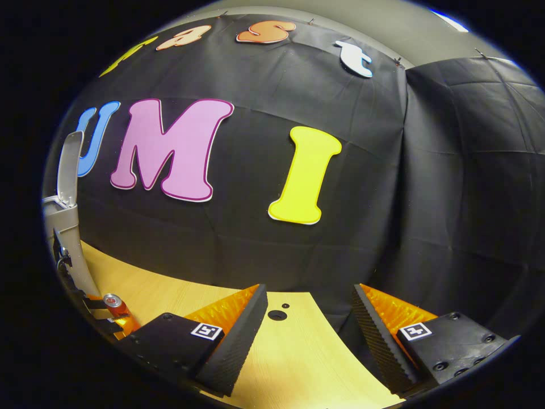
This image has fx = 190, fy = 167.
Along the camera's viewing axis, pixel (212, 298) is four hundred ninety millimetres out.
The straight-line distance between pixel (212, 298) and pixel (228, 186) is three hundred ninety-eight millimetres.
The distance from the camera to pixel (392, 88) is five hundred thirty-four millimetres.
